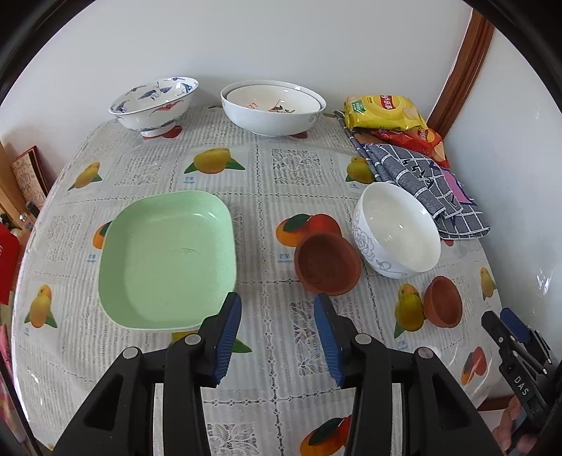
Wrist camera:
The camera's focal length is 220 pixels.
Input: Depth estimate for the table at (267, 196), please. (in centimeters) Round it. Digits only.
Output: 28
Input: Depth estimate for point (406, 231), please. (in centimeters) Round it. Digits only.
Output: 25
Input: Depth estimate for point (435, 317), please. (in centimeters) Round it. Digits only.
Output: 19
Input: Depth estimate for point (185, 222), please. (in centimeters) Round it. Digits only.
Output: 22
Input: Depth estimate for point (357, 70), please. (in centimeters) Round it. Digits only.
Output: 37
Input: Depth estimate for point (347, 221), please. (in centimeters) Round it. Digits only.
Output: 28
